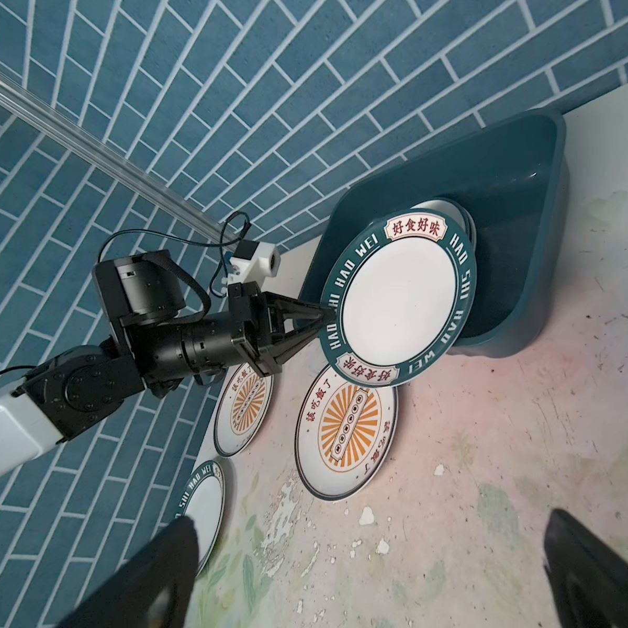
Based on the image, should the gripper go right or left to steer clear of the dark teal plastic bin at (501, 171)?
left

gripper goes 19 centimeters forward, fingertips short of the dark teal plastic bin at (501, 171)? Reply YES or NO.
YES

